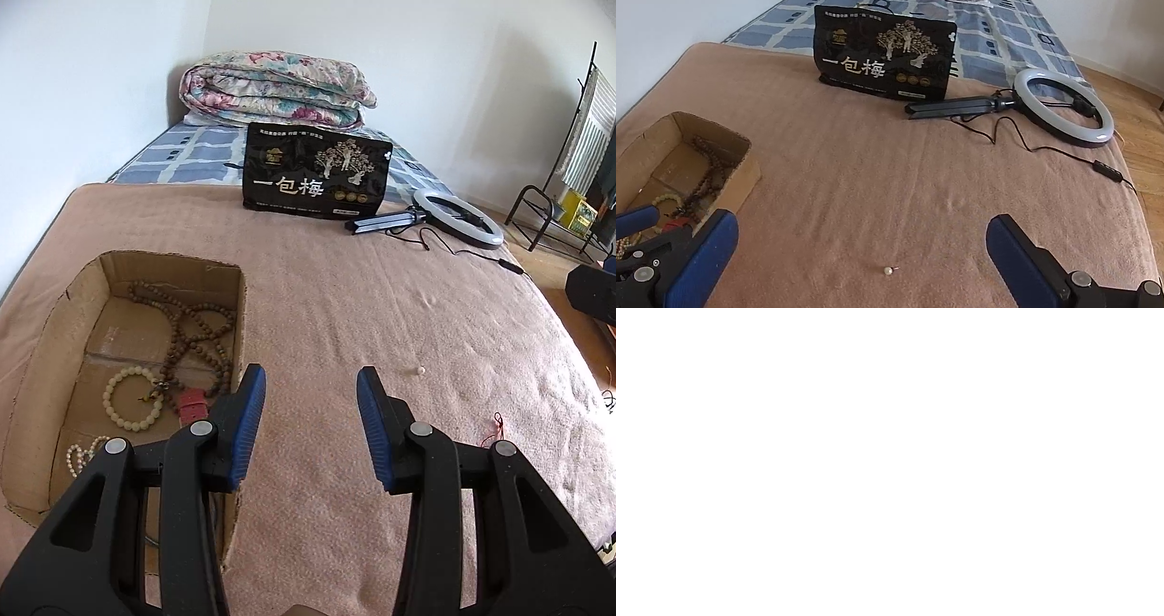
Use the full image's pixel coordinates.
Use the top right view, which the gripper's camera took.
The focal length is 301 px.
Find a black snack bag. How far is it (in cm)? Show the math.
Pixel: (884, 59)
Edge pixels: (812, 43), (951, 65)
Size in the image = sqrt((951 - 812)**2 + (65 - 43)**2) = 141 px
True size ~ 23.9 cm
Depth = focal length * true size / size in the image = 301 * 23.9 / 141 = 51.0 cm
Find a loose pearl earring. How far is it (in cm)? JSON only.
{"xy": [887, 270], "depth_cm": 29.4}
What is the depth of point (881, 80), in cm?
51.0
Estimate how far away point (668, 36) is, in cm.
55.7
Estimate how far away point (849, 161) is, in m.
0.418
